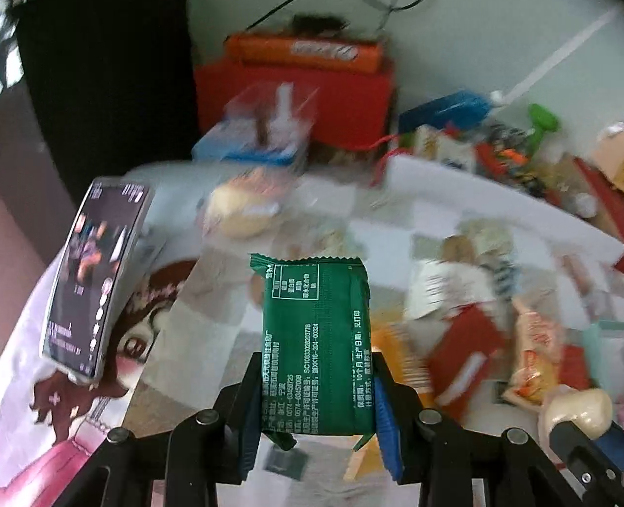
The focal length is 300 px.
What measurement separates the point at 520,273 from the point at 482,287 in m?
0.081

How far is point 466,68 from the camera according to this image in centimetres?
45.4

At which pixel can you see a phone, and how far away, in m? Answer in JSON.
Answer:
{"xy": [95, 280], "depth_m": 0.190}

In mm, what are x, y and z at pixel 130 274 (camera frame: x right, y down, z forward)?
(-164, 16, 238)

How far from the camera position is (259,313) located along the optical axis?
22.2cm

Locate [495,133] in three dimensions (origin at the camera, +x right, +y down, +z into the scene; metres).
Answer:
(0.348, -0.240, 0.471)

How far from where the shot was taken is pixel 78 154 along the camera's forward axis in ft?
0.883

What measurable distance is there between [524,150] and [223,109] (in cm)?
55.1

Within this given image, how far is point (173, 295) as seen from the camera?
0.731 ft

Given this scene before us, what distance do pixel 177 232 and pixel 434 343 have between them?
0.251 meters

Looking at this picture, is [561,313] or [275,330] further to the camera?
[561,313]

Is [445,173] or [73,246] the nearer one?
[73,246]

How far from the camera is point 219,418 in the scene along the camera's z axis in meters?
0.071

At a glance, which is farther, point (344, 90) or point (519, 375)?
point (344, 90)

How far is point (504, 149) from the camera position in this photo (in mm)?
456

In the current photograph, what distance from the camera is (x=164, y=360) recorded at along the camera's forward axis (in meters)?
0.173

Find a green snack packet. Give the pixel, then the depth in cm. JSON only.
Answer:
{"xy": [316, 349], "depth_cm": 10.2}

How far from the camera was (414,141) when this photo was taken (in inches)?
15.82

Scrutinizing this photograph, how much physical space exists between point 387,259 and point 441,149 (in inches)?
9.72
